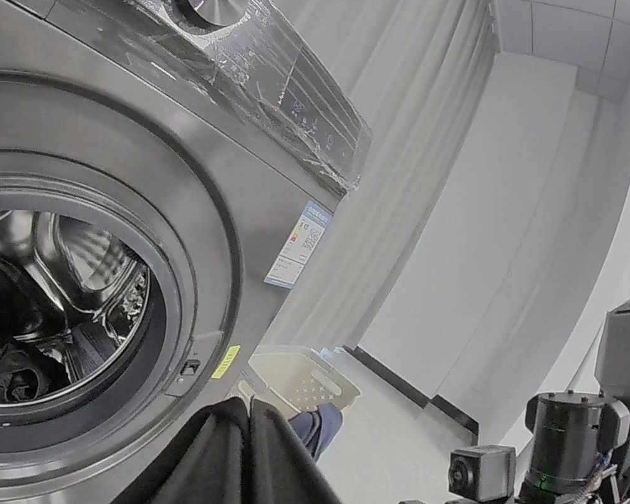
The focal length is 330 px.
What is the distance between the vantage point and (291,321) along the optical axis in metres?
1.668

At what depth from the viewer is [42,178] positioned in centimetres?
16.5

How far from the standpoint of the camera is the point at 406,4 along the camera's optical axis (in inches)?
48.09

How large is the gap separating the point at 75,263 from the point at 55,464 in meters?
0.335

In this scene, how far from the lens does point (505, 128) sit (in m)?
2.393

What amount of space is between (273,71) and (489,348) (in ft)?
8.409

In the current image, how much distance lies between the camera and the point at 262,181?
309mm

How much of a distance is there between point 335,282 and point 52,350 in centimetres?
146.9

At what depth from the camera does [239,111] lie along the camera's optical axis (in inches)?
9.84

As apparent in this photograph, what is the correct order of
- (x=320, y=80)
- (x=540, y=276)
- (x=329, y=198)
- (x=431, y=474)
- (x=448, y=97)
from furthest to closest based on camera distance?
1. (x=540, y=276)
2. (x=448, y=97)
3. (x=431, y=474)
4. (x=329, y=198)
5. (x=320, y=80)

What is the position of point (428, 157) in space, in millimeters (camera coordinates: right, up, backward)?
(732, 586, -2031)

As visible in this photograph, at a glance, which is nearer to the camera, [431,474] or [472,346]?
[431,474]

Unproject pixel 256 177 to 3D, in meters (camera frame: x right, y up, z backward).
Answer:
(-0.053, 0.070, -0.301)

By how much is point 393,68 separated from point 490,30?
64.13 inches

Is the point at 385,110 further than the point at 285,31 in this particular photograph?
Yes

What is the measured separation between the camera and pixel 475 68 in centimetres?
216.9

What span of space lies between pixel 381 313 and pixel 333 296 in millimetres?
786

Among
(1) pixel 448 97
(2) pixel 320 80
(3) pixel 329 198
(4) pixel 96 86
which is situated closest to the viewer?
(4) pixel 96 86

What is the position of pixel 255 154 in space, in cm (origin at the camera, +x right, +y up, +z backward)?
(-5.2, 8.9, -28.6)

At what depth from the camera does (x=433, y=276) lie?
7.980ft

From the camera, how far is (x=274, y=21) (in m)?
0.240

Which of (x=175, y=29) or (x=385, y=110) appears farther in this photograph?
(x=385, y=110)

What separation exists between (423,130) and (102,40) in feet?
6.288
